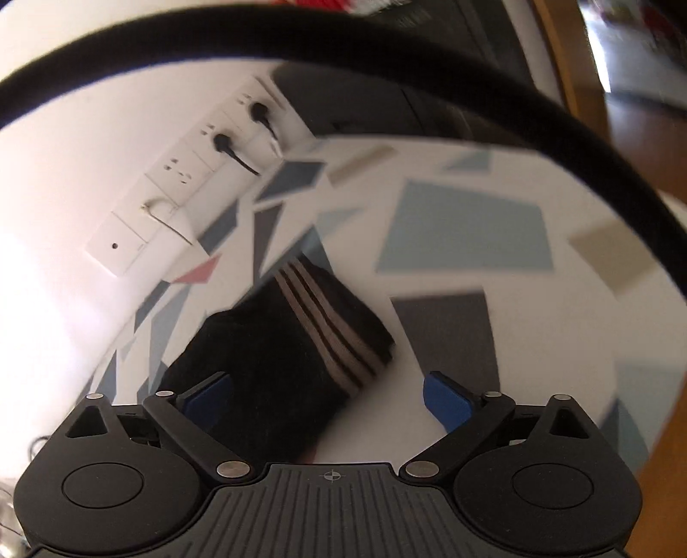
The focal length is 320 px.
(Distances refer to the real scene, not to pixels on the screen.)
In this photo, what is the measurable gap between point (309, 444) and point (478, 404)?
0.399 feet

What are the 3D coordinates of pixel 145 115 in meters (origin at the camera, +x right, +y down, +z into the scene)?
(-0.322, -0.298, 0.430)

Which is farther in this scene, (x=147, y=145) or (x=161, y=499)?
(x=147, y=145)

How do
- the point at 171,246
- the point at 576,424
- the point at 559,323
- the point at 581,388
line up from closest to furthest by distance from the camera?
1. the point at 576,424
2. the point at 581,388
3. the point at 559,323
4. the point at 171,246

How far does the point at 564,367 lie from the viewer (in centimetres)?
11.9

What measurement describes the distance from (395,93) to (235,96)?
333mm

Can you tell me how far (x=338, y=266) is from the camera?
0.265 metres

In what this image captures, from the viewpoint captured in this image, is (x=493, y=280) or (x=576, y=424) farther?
(x=493, y=280)

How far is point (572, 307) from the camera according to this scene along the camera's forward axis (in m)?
0.133

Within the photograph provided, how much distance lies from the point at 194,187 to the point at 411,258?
18.25 inches

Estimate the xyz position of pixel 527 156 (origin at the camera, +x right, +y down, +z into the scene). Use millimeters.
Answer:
(177, -111, 217)

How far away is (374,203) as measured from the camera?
0.296 meters

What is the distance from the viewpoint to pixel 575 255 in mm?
147

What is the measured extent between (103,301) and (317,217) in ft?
1.518

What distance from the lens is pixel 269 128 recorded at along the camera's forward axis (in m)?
0.549

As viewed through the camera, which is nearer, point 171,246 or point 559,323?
point 559,323

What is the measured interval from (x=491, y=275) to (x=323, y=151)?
37.1 centimetres

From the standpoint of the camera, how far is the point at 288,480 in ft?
0.163

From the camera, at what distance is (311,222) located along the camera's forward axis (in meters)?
0.341

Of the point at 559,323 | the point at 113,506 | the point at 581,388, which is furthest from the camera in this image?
the point at 559,323

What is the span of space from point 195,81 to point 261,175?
234 millimetres

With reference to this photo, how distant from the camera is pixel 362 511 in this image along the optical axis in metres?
0.042

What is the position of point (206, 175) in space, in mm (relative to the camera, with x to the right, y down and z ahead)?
(-225, -202, 536)
